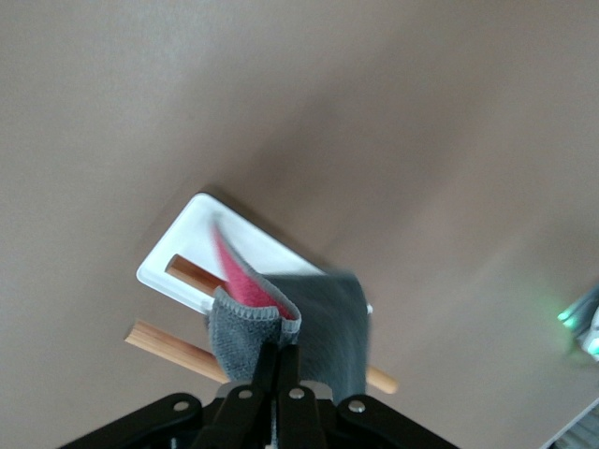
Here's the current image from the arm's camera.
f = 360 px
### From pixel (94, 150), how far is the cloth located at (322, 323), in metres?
0.241 meters

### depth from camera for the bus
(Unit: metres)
I can't find the bus in this picture.

